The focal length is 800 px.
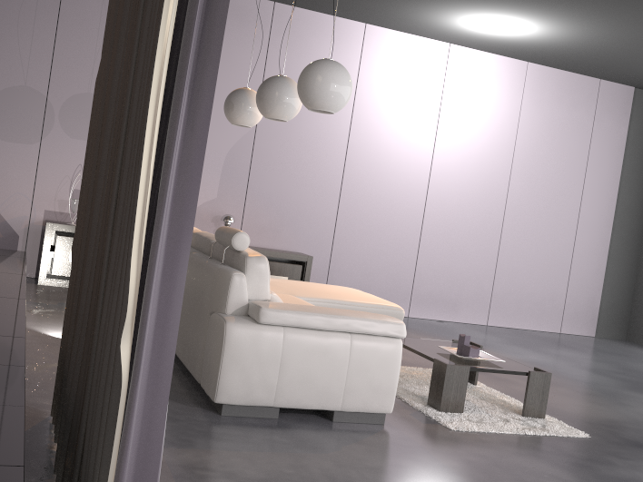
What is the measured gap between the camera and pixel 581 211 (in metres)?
9.45

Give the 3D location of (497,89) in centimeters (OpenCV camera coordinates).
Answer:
(194, -168, 892)

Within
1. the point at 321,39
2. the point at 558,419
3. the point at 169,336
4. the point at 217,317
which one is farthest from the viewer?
the point at 321,39

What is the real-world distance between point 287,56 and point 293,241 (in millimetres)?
1865

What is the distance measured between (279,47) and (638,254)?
5.08 meters

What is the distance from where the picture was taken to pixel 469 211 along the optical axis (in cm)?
894

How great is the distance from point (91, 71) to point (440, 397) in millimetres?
4729

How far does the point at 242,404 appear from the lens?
3.79 meters

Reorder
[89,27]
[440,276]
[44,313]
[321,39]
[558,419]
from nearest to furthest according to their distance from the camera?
[558,419] < [44,313] < [89,27] < [321,39] < [440,276]

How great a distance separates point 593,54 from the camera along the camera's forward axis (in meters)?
8.22

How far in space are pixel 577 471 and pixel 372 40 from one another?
5.61m

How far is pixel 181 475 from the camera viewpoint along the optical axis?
2917 mm

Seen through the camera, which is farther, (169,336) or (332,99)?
(332,99)

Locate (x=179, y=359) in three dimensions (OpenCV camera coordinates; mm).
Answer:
(-863, 716, 4881)

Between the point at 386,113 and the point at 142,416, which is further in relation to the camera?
the point at 386,113

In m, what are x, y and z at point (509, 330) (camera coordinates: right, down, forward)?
(2.09, 1.00, 9.00)

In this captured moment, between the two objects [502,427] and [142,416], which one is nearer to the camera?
[142,416]

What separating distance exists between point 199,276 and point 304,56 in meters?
4.34

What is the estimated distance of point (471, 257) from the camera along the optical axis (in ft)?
29.5

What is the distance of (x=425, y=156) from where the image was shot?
8.69 metres

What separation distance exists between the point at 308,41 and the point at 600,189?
3.95 metres

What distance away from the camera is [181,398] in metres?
3.98

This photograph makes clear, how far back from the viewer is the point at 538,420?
463cm
